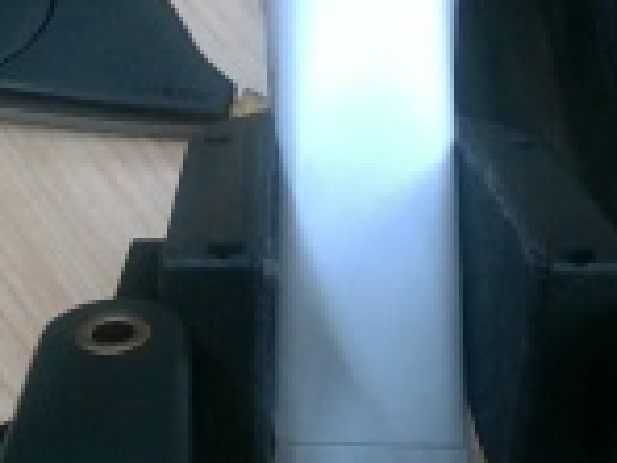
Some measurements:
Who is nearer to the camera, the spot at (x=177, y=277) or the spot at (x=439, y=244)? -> the spot at (x=177, y=277)
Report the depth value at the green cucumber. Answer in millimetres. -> I don't see the green cucumber anywhere in the frame.
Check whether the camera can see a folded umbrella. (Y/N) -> N
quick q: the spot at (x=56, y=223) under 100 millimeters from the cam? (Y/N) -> N
